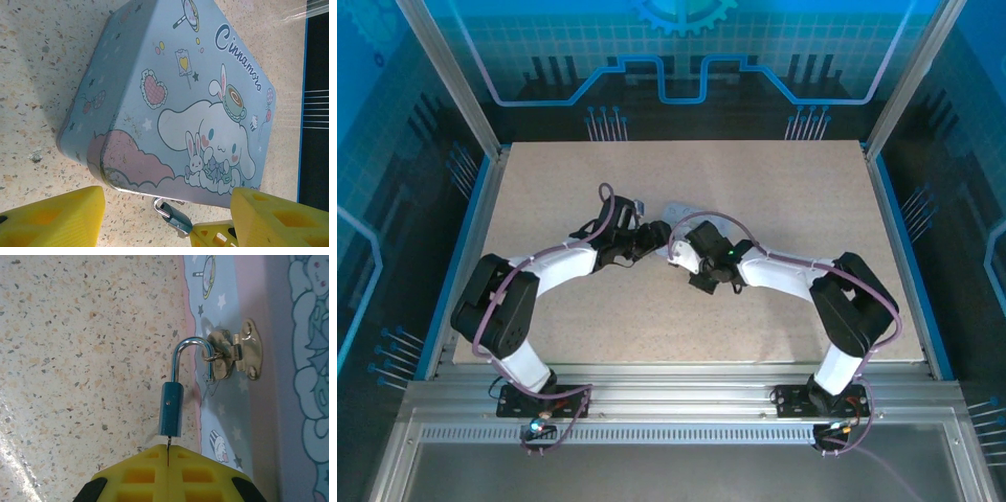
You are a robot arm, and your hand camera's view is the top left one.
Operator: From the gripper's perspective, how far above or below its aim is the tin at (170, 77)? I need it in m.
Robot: up: 0.046
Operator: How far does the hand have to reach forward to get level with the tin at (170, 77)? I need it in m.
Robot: 0.038
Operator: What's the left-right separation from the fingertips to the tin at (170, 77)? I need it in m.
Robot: right: 0.001
